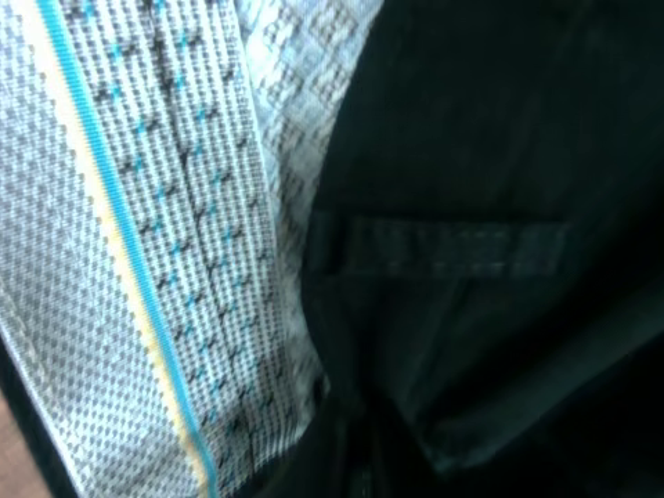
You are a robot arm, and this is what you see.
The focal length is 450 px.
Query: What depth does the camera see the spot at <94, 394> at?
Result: Roughly 3.8 in.
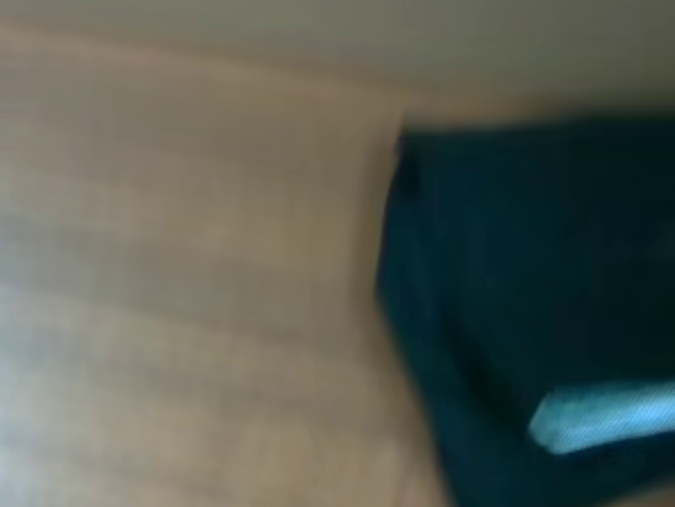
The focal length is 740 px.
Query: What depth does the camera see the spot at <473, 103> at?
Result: Roughly 22.3 in.
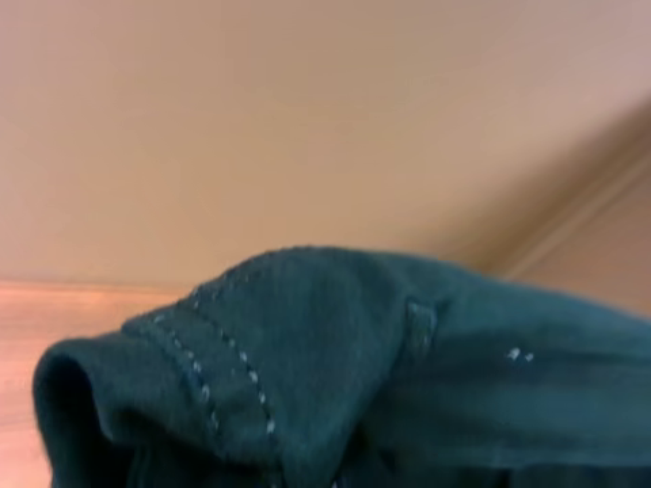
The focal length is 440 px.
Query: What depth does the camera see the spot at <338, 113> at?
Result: Roughly 24.6 in.
